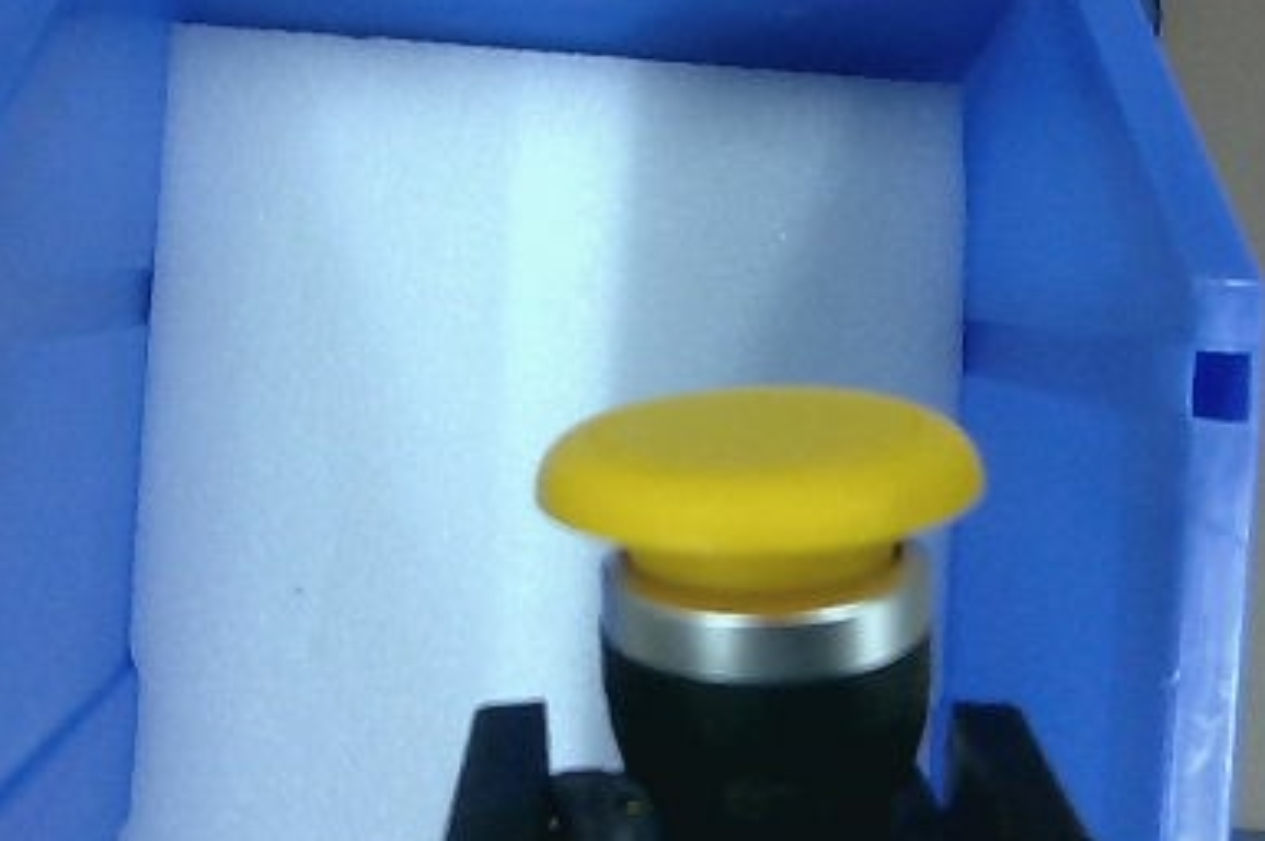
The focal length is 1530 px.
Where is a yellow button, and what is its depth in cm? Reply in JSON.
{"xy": [754, 494], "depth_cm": 14.1}
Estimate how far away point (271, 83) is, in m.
0.324
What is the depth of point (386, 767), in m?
0.324
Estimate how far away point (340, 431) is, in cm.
32.4
